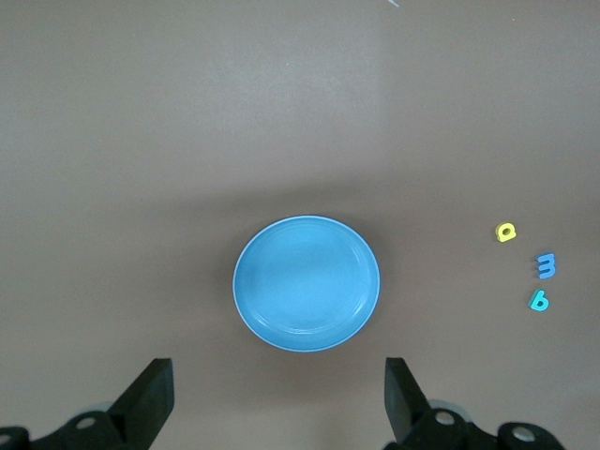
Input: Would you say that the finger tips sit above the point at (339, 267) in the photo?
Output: No.
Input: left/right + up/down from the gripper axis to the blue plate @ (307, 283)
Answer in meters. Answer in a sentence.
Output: The in-plane displacement from the gripper axis to the blue plate @ (307, 283) amounts to 0.017 m right and 0.045 m down.
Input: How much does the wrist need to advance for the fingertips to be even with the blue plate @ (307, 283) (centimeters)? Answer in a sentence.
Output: Along the tool axis, the blue plate @ (307, 283) sits beyond the tool tip by 34.5 cm.
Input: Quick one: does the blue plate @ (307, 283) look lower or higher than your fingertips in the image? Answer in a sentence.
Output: The blue plate @ (307, 283) is higher in the image.
